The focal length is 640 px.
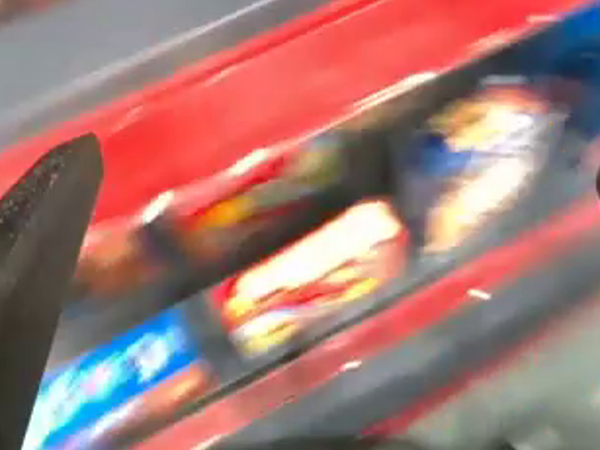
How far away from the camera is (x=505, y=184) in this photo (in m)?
0.505

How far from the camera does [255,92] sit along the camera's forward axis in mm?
197

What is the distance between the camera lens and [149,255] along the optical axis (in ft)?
1.801

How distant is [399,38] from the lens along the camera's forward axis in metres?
0.207

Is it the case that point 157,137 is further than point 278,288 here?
No

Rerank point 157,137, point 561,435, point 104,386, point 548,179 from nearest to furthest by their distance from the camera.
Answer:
point 157,137, point 104,386, point 548,179, point 561,435

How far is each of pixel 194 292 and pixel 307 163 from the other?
148 millimetres

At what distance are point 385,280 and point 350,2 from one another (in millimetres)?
356

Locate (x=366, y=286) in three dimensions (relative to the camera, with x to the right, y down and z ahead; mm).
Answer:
(54, 49, 517)

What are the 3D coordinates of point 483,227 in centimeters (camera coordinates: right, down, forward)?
(15.5, 0.2, 54.1)

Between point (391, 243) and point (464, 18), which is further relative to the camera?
point (391, 243)

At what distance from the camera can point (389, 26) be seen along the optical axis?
20.3 cm

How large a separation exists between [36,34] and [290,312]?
328 mm

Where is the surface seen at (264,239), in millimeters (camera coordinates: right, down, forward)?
(-31, 12, 562)

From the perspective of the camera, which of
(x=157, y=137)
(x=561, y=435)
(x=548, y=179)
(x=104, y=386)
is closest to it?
(x=157, y=137)

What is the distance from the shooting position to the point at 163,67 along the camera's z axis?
184 millimetres

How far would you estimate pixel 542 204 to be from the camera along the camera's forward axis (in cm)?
54.1

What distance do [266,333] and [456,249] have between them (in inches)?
6.96

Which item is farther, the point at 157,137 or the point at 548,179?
the point at 548,179

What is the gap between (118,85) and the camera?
182 mm

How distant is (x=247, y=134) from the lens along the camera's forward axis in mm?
205

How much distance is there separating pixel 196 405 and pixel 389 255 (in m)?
0.190
